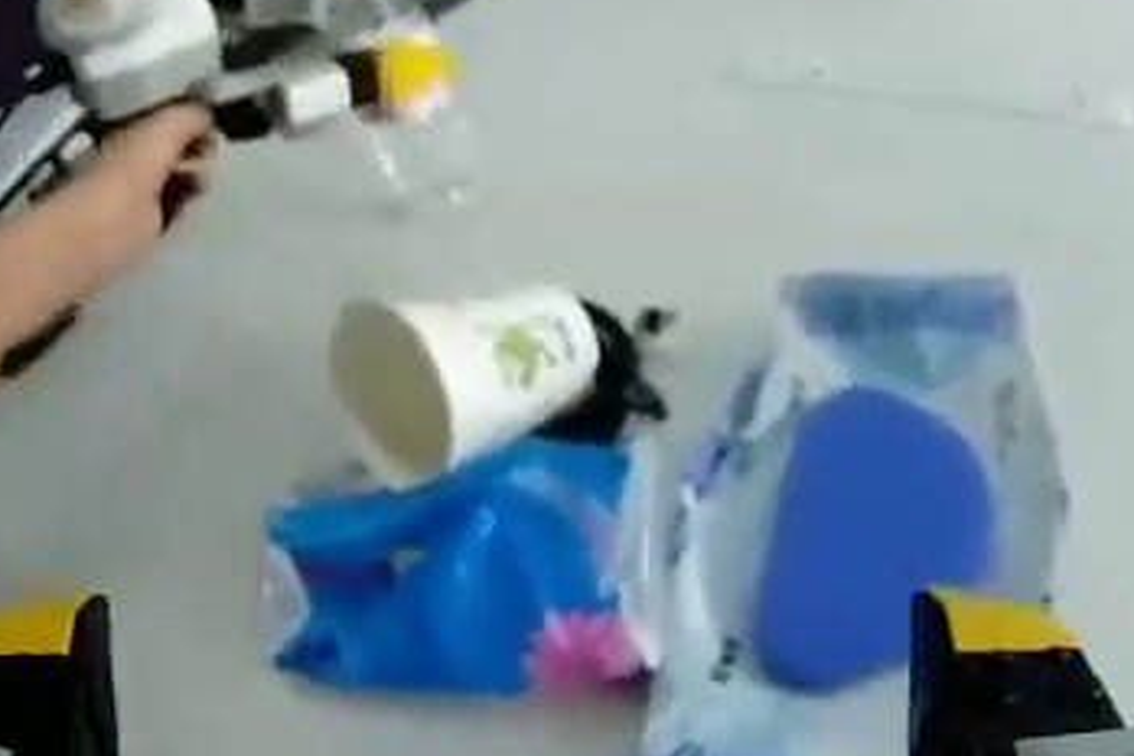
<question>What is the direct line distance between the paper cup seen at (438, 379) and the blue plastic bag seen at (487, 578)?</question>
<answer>Approximately 6.3 cm.</answer>
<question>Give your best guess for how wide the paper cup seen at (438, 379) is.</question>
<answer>The paper cup seen at (438, 379): about 5.2 cm.</answer>
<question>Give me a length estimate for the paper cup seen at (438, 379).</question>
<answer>close to 9.6 cm</answer>
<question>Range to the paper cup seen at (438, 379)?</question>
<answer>Maybe 21.4 cm.</answer>
